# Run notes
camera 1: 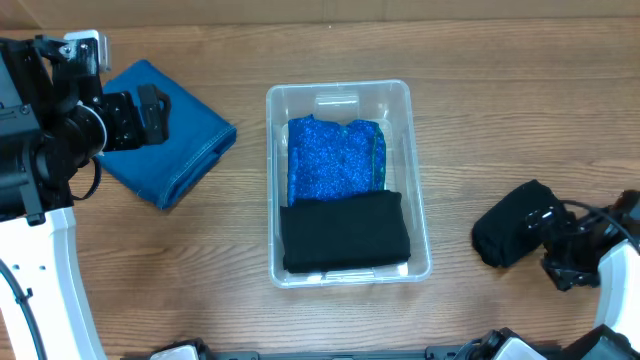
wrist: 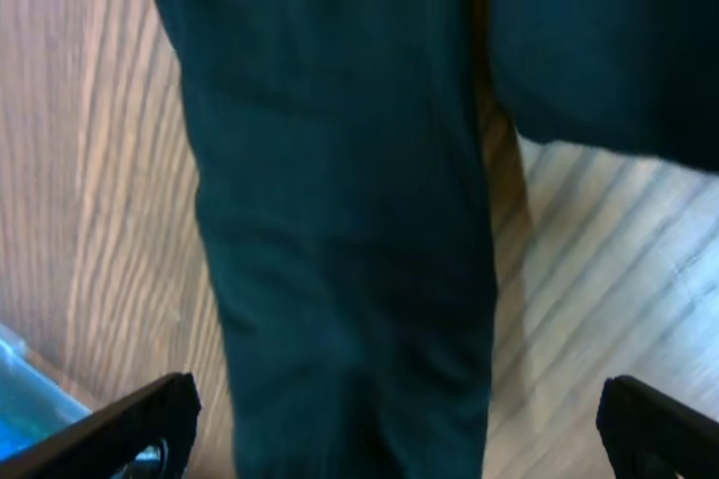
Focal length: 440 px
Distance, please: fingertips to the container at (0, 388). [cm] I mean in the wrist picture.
Estimated at 33.8 centimetres.
